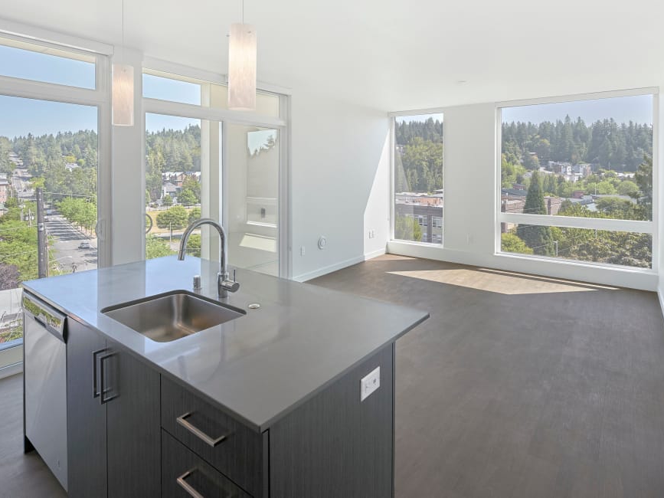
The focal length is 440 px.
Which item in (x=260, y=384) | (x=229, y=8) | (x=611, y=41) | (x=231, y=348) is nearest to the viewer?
(x=260, y=384)

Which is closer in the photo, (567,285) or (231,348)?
(231,348)

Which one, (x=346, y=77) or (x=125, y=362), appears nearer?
(x=125, y=362)

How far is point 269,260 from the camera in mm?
5514

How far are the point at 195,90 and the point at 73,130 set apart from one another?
1.34 meters

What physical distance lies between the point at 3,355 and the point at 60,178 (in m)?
1.36

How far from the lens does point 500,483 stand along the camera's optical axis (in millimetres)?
2027

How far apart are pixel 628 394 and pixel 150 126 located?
4.34 m

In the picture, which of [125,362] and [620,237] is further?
[620,237]

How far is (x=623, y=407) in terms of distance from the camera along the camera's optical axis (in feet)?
8.84

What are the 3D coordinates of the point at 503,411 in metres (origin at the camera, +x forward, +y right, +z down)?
(2.66, 1.03, 0.98)

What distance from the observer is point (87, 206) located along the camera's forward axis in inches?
144

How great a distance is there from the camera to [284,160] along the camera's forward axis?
18.1 ft

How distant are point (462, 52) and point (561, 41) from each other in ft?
2.59

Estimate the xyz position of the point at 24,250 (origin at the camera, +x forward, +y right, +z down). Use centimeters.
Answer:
(331, -232, 1)

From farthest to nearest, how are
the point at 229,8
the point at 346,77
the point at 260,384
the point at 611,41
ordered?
the point at 346,77, the point at 611,41, the point at 229,8, the point at 260,384

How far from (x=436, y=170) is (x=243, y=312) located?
20.3 ft

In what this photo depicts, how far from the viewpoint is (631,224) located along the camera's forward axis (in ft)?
18.8

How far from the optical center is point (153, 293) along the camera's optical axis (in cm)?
202

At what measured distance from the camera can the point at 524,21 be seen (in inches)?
125

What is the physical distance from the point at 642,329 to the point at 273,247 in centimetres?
397

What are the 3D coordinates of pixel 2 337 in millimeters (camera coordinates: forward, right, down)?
(3228, -2417, 649)

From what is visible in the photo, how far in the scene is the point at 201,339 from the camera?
1.49m
